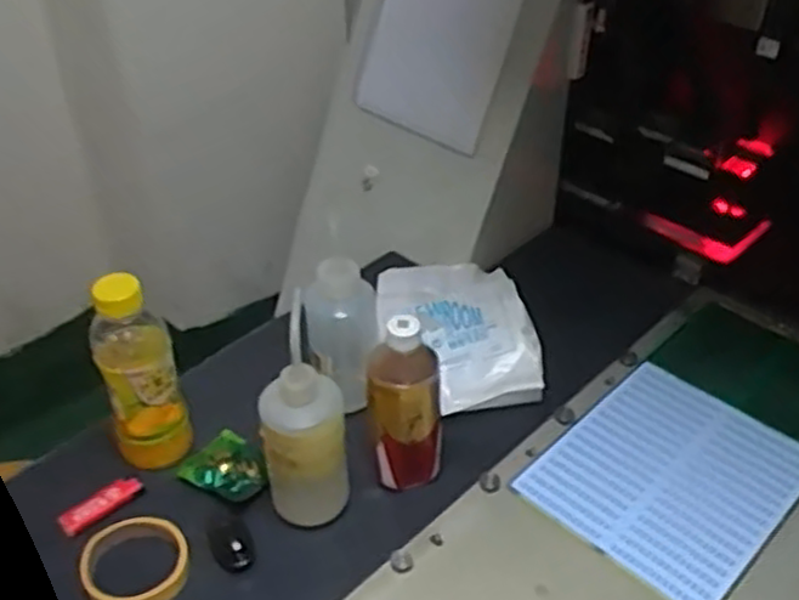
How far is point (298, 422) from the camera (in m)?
0.73
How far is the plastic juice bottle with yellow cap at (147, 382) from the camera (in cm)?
80.9
